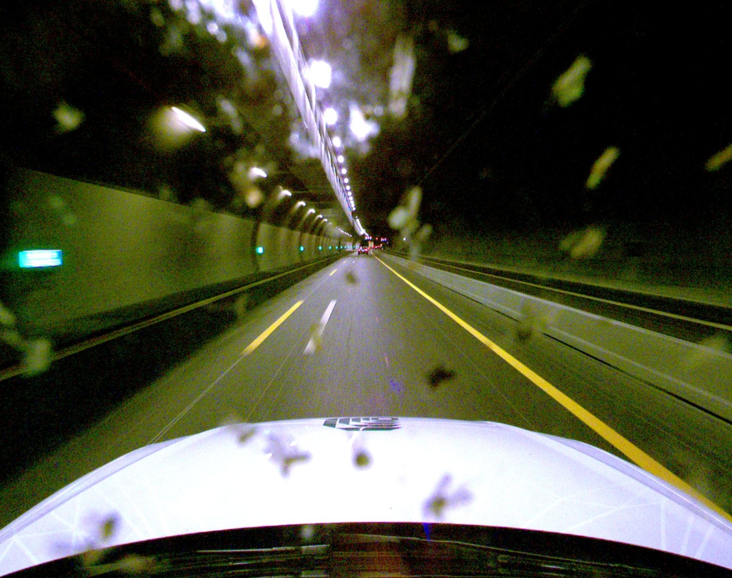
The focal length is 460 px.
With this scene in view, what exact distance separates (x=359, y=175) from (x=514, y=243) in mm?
15463

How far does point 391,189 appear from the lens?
52.6 metres

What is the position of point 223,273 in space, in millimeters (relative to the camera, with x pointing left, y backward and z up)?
(6468, -20757, 708)

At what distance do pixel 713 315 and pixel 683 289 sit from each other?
4.74 metres

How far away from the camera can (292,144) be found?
15976 millimetres

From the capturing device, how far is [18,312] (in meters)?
8.33

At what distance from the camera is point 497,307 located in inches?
414

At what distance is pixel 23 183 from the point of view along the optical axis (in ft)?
26.9

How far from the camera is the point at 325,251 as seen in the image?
7599cm

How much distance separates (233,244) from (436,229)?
4253 centimetres

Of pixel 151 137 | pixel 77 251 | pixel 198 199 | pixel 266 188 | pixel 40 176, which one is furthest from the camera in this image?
pixel 266 188

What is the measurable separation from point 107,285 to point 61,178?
3098 mm

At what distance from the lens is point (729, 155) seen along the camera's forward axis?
12.4 m

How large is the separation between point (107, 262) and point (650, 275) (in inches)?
687

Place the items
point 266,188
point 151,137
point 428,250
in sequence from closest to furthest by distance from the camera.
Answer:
point 151,137 < point 266,188 < point 428,250

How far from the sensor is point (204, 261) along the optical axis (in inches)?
728

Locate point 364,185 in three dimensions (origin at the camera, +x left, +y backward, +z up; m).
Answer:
(0.23, -47.84, 10.83)

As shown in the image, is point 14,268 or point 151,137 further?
point 151,137

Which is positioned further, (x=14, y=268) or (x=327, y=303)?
(x=327, y=303)

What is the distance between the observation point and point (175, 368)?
599 cm

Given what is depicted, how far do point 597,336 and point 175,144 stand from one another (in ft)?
38.3

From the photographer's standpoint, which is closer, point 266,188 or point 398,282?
point 398,282

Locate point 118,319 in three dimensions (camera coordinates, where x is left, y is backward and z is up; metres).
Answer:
(5.34, -9.91, -0.63)
